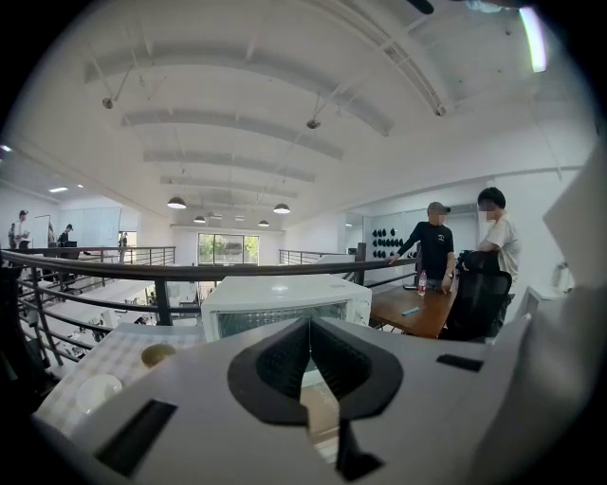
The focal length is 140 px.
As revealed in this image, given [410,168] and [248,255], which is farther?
[248,255]

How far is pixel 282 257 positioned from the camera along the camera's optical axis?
6179mm

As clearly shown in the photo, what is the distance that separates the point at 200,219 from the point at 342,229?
214.81 inches

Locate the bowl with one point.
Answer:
[156,353]

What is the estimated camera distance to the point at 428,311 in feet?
2.352

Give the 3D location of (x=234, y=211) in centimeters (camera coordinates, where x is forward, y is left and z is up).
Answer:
(567.3, 303.6, 139.5)

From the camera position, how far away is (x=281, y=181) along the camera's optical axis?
4687mm

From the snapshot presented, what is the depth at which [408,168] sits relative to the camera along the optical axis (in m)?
2.032

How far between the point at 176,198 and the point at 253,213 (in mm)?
3278

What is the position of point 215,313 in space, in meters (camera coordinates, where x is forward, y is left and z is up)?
(0.238, 0.176, -0.136)

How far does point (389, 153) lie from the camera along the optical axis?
7.627 feet

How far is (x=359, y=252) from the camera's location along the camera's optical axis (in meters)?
3.124

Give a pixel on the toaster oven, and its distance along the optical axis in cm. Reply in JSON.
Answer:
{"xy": [285, 306], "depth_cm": 29.0}

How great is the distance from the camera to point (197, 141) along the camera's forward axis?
8.446 feet

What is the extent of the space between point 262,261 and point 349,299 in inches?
239.04

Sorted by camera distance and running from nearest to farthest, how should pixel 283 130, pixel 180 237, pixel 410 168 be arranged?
pixel 410 168 < pixel 283 130 < pixel 180 237

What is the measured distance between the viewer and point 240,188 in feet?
15.321

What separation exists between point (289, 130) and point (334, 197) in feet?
6.868

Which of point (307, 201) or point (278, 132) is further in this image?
point (307, 201)
